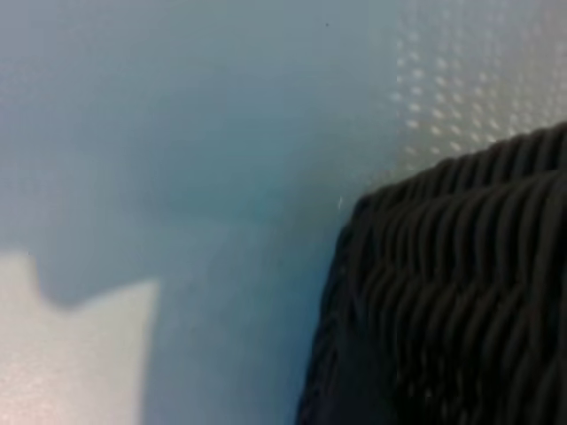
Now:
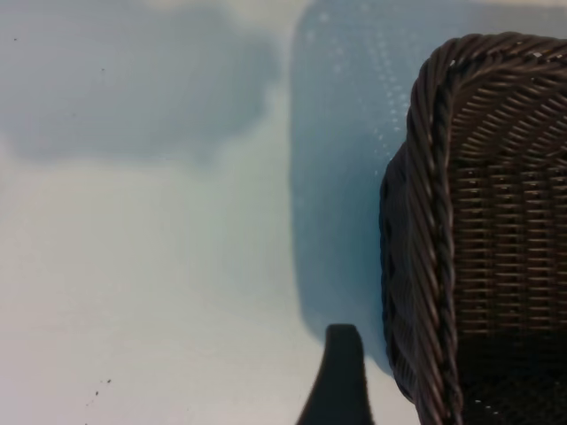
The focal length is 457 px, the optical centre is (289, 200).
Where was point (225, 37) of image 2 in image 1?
out of view
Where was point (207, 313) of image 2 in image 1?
out of view
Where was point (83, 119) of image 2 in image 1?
out of view
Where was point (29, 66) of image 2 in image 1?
out of view
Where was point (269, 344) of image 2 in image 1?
out of view
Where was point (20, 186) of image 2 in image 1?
out of view
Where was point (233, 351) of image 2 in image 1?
out of view
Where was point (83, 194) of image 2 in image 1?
out of view
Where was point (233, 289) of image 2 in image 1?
out of view
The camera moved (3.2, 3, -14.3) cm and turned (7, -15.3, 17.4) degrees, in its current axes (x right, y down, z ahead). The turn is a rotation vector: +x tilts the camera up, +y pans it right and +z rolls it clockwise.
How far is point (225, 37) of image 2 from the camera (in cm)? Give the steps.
Same point in image 1: out of view, so can't triangulate
Depth: about 23.1 cm
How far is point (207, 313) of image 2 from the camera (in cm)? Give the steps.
Same point in image 1: out of view, so can't triangulate
Depth: about 23.1 cm
